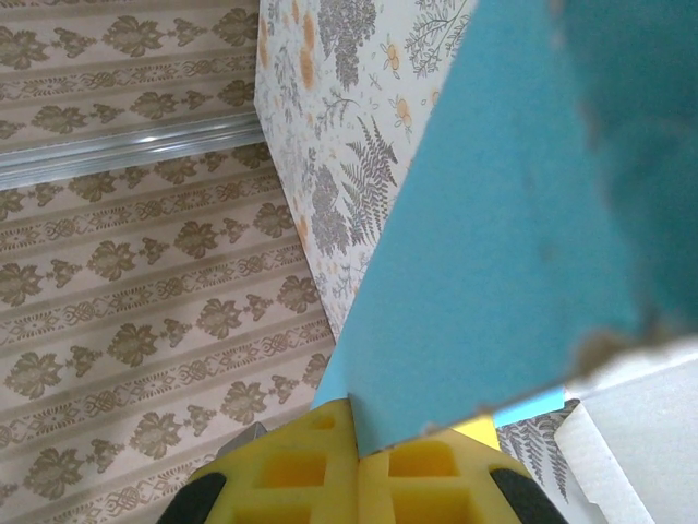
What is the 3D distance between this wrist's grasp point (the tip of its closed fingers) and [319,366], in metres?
0.645

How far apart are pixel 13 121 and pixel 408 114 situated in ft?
2.030

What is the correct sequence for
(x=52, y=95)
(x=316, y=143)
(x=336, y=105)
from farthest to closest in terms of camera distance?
(x=52, y=95), (x=316, y=143), (x=336, y=105)

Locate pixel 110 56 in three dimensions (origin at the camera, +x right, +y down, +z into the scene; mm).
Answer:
(-319, -271, 556)

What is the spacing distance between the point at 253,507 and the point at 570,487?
24.6 centimetres

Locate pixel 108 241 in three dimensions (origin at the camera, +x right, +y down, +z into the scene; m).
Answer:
(-0.398, -0.032, 0.690)

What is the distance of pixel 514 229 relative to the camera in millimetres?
46

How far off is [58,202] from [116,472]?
0.430 metres

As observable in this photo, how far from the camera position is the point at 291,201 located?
0.669 meters

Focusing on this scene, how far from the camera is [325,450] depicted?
0.232ft

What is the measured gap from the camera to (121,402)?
24.96 inches

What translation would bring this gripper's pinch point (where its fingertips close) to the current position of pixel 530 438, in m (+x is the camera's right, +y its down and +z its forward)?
(0.109, 0.073, 0.168)

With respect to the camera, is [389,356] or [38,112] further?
[38,112]

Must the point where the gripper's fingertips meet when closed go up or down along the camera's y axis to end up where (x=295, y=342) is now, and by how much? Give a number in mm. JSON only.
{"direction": "down", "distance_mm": 101}

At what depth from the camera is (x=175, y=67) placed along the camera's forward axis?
0.612 meters

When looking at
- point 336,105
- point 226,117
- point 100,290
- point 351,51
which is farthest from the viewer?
point 226,117

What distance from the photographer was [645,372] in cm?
17.5

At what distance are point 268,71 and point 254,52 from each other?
86 millimetres

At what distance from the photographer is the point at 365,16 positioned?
1.002ft

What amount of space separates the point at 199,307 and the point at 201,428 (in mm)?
189

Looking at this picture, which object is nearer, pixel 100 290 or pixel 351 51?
pixel 351 51

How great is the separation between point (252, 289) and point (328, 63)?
0.435 metres

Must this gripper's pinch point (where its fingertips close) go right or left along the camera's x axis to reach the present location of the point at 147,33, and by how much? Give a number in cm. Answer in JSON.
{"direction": "left", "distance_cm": 26.5}

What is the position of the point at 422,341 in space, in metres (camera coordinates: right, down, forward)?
(0.010, 0.011, 0.061)

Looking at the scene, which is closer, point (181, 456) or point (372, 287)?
point (372, 287)

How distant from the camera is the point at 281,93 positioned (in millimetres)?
556

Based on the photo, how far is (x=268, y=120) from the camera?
26.09 inches
